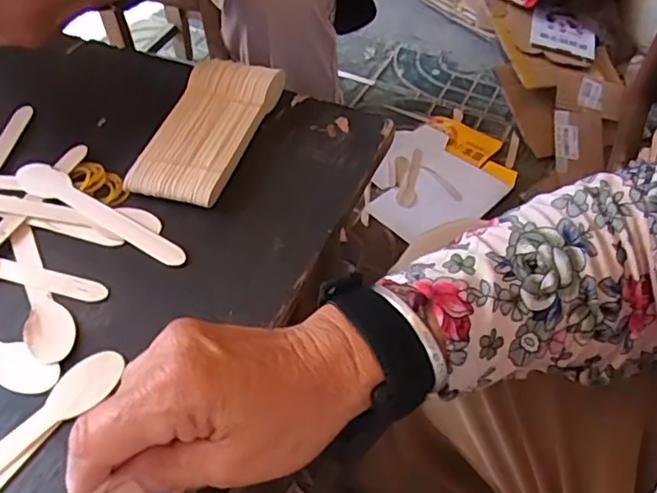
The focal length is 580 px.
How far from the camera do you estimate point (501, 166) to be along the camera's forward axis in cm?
107.5

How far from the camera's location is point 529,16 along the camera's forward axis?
3.999 feet

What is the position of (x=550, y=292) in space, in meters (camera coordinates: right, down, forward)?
(0.109, 0.022, 0.283)

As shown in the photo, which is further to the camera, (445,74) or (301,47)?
(445,74)

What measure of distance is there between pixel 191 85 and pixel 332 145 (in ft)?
0.425

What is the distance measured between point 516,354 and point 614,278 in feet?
0.208

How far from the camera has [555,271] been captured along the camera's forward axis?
0.286 meters

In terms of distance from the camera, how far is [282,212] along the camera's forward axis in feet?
1.378

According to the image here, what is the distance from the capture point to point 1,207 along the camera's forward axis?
1.355 feet

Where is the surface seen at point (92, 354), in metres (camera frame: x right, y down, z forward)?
(-0.140, 0.064, 0.343)

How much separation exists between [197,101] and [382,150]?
157 mm

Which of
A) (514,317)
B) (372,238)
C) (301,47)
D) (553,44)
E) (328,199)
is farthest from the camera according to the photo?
(553,44)

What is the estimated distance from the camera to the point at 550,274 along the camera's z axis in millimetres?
284

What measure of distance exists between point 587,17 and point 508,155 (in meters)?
0.412

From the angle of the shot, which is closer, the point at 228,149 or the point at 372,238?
the point at 228,149

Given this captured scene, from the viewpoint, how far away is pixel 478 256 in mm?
285

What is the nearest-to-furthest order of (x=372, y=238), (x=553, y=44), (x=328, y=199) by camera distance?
1. (x=328, y=199)
2. (x=372, y=238)
3. (x=553, y=44)

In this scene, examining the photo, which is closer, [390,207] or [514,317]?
[514,317]

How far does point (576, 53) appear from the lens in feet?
3.890

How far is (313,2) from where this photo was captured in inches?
24.00

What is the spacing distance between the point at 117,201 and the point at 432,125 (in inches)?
33.85

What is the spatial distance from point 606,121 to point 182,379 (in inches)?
44.02

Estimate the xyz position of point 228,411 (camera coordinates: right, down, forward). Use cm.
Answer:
(-3.8, 6.2, 21.8)
